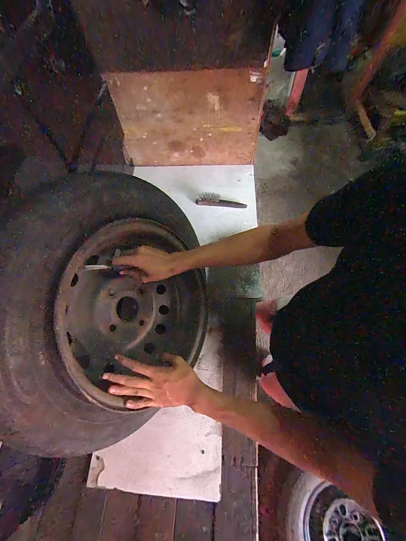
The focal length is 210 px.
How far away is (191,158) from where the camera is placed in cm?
93.8

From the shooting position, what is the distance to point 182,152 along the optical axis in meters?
0.92

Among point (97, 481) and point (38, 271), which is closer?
point (38, 271)

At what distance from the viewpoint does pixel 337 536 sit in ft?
2.48

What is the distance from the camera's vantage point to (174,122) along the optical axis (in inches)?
31.86

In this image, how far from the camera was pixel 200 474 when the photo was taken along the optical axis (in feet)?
1.82

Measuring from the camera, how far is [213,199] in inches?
34.29

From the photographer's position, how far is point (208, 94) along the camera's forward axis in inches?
27.54

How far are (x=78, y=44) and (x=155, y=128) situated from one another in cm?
29.8

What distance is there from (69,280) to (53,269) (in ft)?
0.12

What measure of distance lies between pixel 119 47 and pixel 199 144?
38.0 centimetres

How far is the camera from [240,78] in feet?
2.14

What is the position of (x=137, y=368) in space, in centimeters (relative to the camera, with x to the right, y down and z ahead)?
(-12.5, 18.7, 40.2)

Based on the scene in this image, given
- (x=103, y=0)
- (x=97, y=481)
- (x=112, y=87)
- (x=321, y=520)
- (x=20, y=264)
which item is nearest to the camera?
(x=20, y=264)

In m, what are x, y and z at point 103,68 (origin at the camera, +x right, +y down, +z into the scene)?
(-0.307, -0.625, 0.650)

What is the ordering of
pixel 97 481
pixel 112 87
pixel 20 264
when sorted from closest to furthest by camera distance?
pixel 20 264
pixel 97 481
pixel 112 87

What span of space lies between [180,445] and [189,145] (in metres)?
1.06

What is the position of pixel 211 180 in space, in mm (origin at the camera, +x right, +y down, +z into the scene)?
(38, -396, 931)

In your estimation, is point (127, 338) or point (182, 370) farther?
point (127, 338)

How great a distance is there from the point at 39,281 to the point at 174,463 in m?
0.58

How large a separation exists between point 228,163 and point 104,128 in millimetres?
519

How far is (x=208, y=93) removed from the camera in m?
0.70

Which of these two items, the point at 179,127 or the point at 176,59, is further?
the point at 179,127
